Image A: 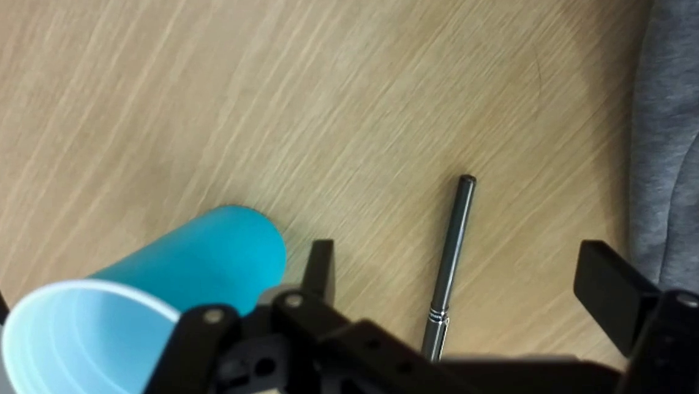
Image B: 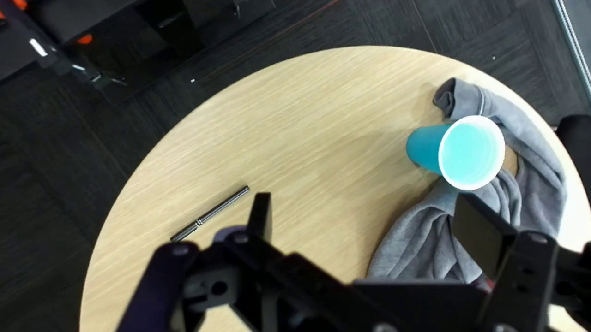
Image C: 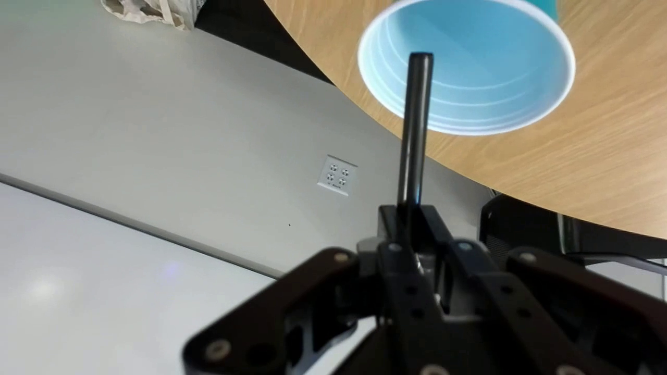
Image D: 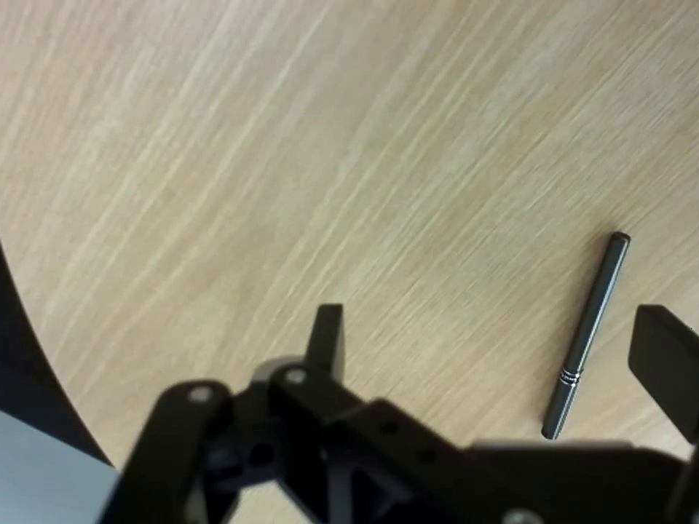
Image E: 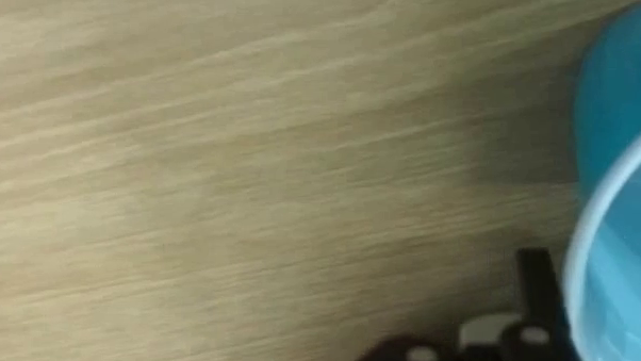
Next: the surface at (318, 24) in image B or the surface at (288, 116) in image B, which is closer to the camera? the surface at (288, 116) in image B
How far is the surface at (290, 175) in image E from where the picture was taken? 26.8 cm
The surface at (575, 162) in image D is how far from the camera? 24.6 cm
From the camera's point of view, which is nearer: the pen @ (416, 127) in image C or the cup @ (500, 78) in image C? the pen
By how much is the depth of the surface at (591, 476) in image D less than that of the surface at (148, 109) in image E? 17.9 cm
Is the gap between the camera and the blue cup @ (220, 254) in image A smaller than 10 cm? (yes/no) no
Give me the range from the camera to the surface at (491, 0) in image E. 23.1 cm
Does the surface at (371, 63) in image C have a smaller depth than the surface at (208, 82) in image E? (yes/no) yes
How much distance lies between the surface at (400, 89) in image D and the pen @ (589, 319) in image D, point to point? 15.4 cm
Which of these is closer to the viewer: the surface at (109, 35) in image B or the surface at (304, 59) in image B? the surface at (304, 59) in image B
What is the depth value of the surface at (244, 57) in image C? 140.1 cm
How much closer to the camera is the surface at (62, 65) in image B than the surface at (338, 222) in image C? 97.1 cm
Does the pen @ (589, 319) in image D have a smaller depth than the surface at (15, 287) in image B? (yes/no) yes
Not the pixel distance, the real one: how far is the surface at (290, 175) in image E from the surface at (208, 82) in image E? 3.9 cm
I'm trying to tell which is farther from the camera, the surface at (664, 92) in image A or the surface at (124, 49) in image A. the surface at (124, 49) in image A
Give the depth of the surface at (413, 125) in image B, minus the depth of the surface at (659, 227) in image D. 29.0 cm
